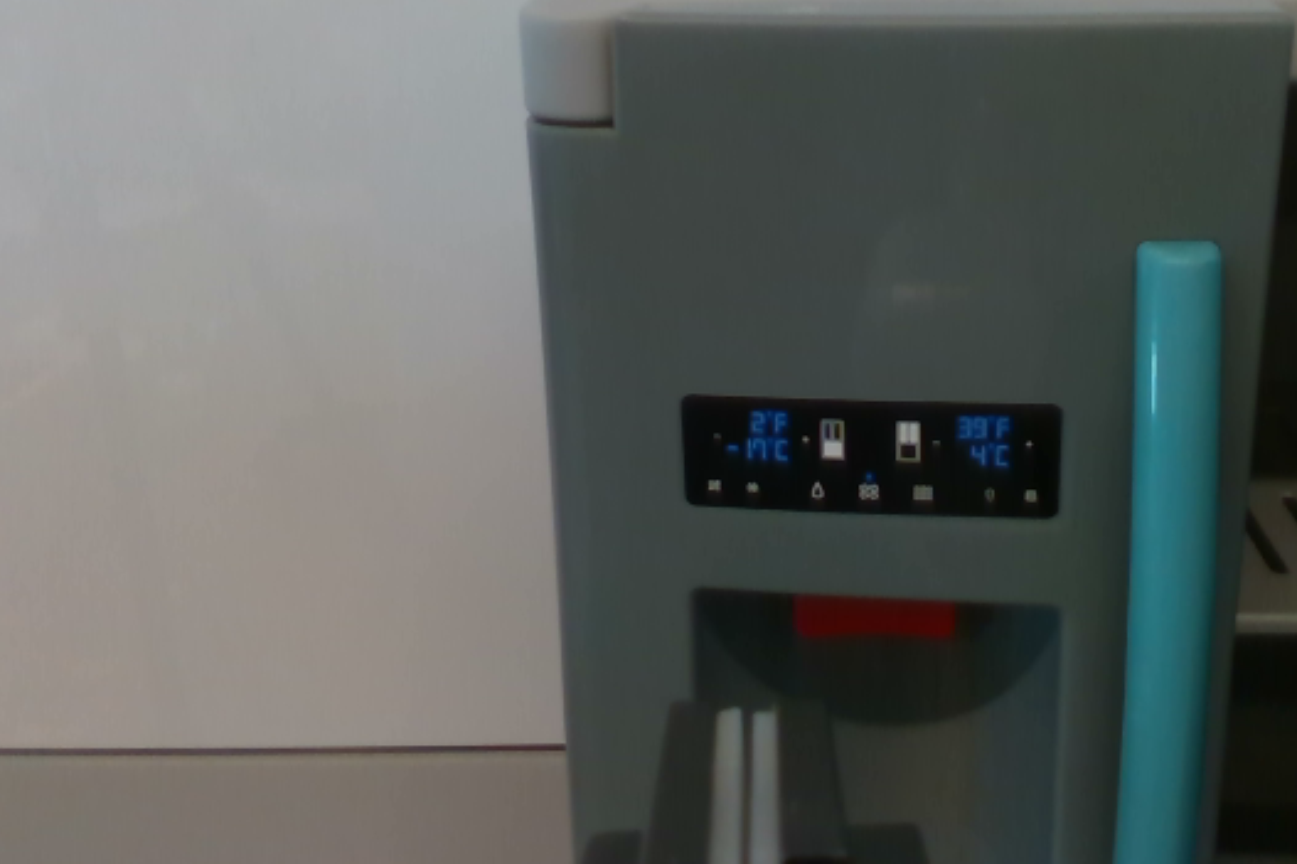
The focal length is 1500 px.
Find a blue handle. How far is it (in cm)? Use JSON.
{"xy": [1167, 616], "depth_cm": 34.6}
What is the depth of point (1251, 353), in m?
0.346
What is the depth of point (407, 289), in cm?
57.3
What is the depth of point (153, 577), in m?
0.615
